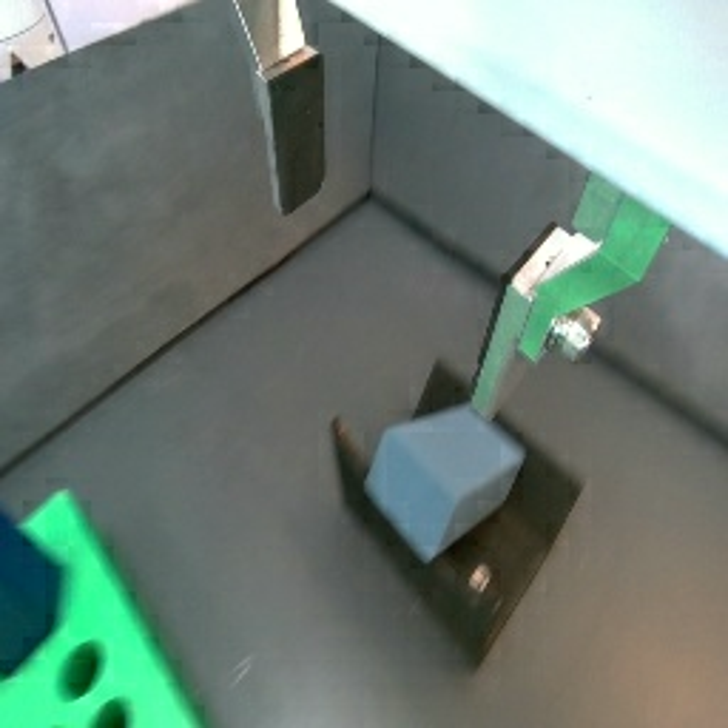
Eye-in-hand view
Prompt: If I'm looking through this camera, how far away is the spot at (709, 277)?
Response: Maybe 332mm.

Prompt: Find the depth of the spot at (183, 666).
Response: I'd estimate 277mm.

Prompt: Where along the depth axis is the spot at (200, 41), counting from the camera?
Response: That's 435mm.

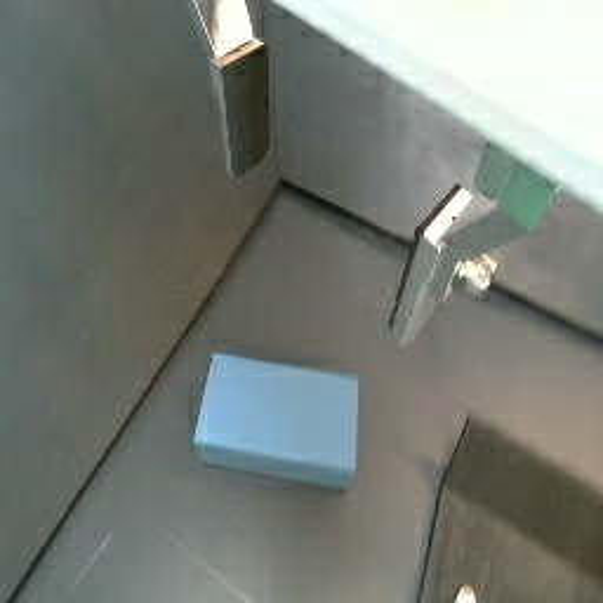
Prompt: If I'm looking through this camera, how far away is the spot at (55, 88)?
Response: Maybe 235mm.

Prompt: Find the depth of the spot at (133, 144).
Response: I'd estimate 268mm.

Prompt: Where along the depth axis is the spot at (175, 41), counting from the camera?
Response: That's 295mm.

